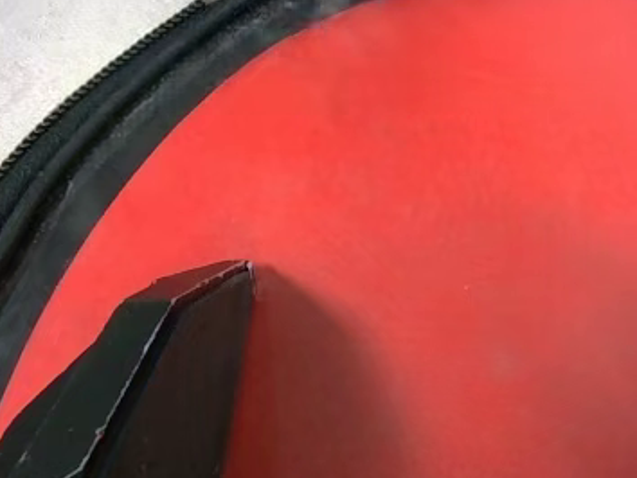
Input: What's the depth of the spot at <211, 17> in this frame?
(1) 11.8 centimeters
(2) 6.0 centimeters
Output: (1)
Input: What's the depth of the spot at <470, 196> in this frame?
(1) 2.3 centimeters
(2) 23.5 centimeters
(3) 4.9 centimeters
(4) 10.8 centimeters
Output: (4)
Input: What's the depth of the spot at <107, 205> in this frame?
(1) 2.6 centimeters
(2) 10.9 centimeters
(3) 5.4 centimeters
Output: (2)
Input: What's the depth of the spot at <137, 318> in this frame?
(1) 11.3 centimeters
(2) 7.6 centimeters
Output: (2)
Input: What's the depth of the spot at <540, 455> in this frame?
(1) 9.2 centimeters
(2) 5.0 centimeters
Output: (1)
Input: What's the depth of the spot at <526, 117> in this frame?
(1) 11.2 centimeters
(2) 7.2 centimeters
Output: (1)
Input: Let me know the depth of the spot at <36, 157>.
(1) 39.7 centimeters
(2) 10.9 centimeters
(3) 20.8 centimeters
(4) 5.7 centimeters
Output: (2)
